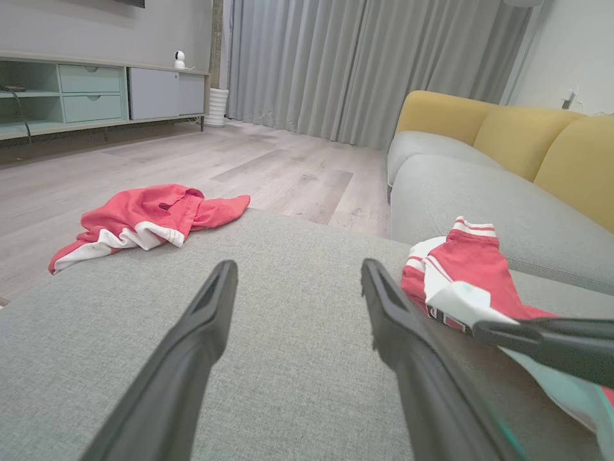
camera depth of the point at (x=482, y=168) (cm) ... 134.6
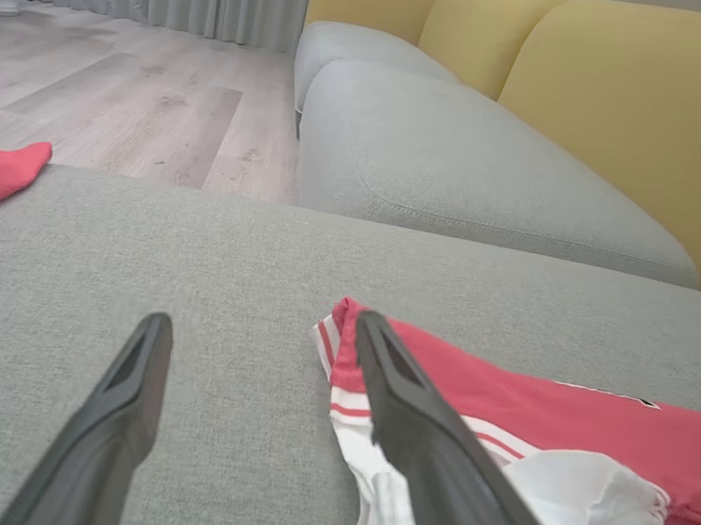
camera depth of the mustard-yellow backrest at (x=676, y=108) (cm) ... 95.8
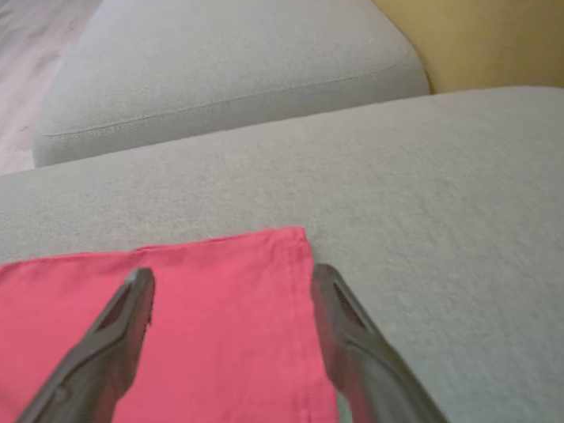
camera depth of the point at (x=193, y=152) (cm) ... 34.8
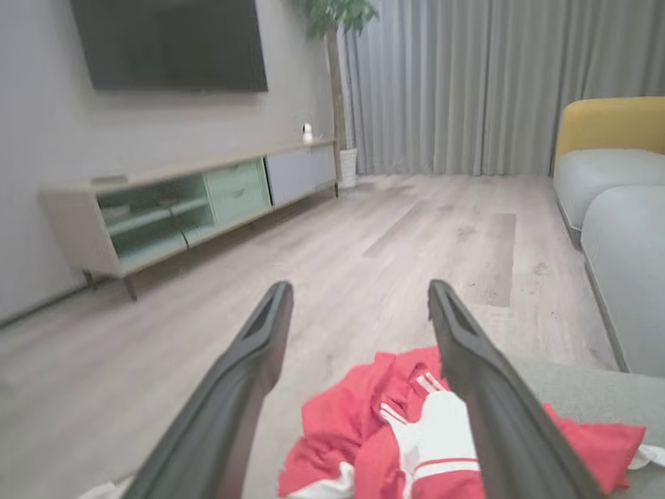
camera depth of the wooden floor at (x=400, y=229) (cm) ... 211.0
